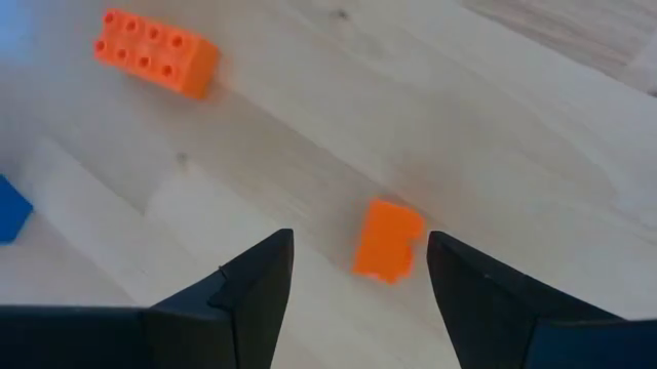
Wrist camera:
If one arm comes in from the left edge of the photo and another from the right, which arm is farther from the small blue block at 14,205, left or right? Answer in JSON.
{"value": "right"}
If a robot asked for the item further right, in the camera's view, chose wrongly, which did it take, the small blue block at 14,205 or the small orange block at 393,226? Answer in JSON.
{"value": "the small blue block"}
A laser rangefinder at the camera fires one pulse that strikes both the small orange block at 393,226 and the small blue block at 14,205. Does the reflection off the small orange block at 393,226 come back earlier? Answer in JSON.
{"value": "yes"}
